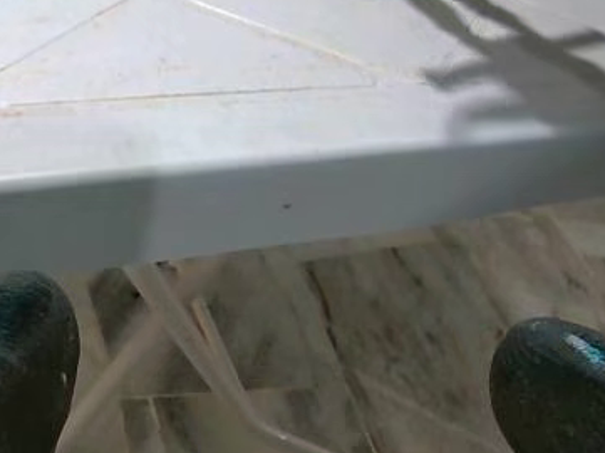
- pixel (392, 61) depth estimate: 26.5 cm.
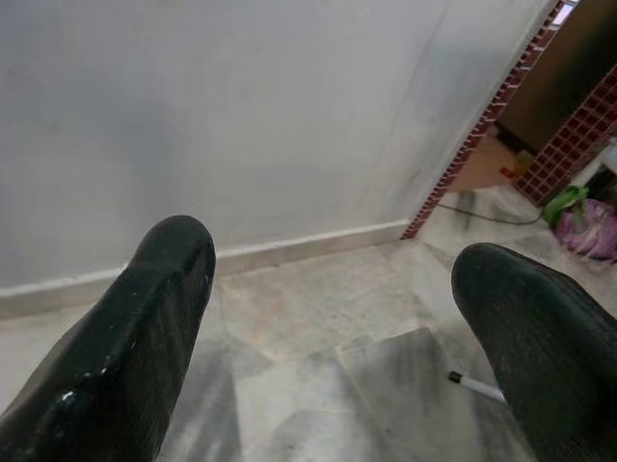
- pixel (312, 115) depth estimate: 80.1 cm.
